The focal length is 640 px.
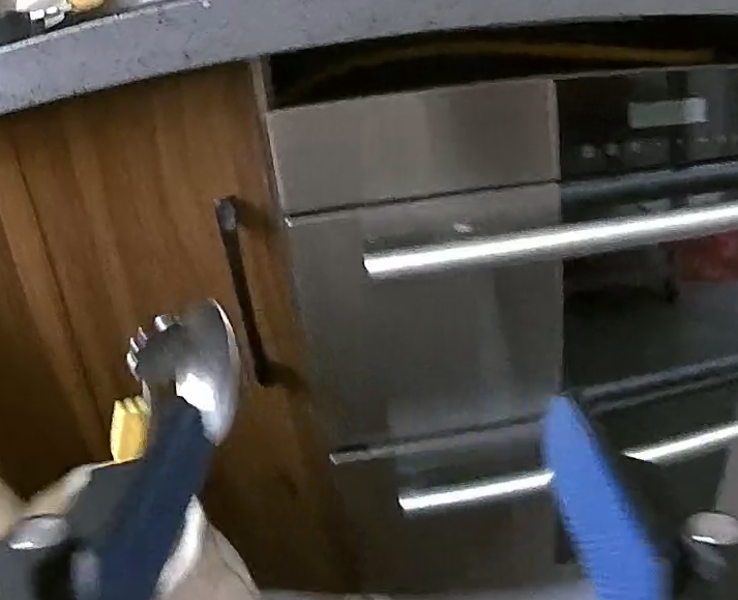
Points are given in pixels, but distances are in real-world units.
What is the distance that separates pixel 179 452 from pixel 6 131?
0.406 metres

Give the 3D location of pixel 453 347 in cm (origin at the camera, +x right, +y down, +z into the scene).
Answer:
(6.7, 3.8, 50.4)

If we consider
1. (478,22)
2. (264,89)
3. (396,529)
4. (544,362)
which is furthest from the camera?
(396,529)

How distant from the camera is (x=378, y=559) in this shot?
59.9 centimetres

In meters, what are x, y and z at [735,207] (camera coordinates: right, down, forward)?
(0.278, -0.065, 0.423)

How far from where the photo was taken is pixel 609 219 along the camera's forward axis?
18.32 inches

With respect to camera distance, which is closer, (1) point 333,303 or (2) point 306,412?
(1) point 333,303

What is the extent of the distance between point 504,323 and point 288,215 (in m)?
0.189

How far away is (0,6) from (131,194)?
0.710 metres

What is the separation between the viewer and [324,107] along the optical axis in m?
0.418

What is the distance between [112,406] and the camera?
0.514 metres

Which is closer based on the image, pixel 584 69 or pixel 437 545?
pixel 584 69

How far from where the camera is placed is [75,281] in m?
0.460

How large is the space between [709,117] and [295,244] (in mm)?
336

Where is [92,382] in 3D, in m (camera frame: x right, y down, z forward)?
(-0.233, 0.073, 0.502)

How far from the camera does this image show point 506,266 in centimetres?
47.6

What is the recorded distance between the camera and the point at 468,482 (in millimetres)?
519

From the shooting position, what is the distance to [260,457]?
1.773ft

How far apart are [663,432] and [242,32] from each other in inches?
19.90

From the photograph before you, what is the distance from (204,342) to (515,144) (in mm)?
296

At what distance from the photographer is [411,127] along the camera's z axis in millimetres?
427

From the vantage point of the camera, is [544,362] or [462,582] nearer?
[544,362]

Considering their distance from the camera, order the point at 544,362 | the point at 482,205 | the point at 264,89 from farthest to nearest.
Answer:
the point at 544,362 > the point at 482,205 > the point at 264,89
